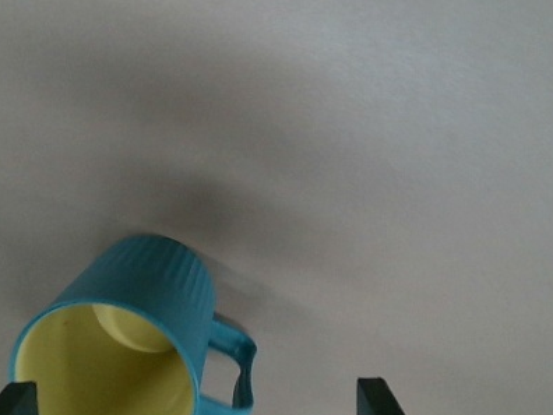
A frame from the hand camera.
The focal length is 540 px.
State the lateral offset of the cup with respect to the gripper tips.
[A] left: 5.6 cm [B] right: 5.6 cm
-> [A]
